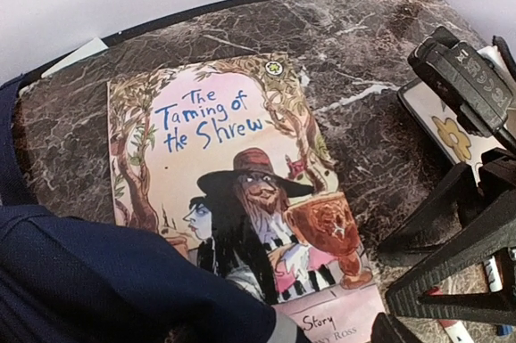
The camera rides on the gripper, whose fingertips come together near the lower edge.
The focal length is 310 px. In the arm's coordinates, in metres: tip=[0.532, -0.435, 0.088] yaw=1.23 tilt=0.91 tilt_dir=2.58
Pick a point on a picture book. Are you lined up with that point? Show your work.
Picture book: pixel (224, 162)
Where the gripper would land if it went straight down: (278, 332)
Gap right in the picture ≈ -0.020 m
Gap up in the picture ≈ 0.089 m
Picture right, in the arm's axes = (cos(yaw), sin(yaw)) = (cos(1.23), sin(1.23)) = (0.334, 0.942)
Picture up, in the arm's axes = (-sin(yaw), cos(yaw)) = (-0.942, 0.334)
Move = gap right * picture right + gap up * picture up = -0.020 * (0.334, 0.942) + 0.089 * (-0.942, 0.334) = (-0.091, 0.011) m
New position = tip + move = (0.532, -0.435) + (-0.091, 0.011) = (0.441, -0.424) m
Distance to move = sqrt((-0.091)^2 + 0.011^2) = 0.092 m
Lined up (within 0.02 m)? 0.092 >= 0.02, so no
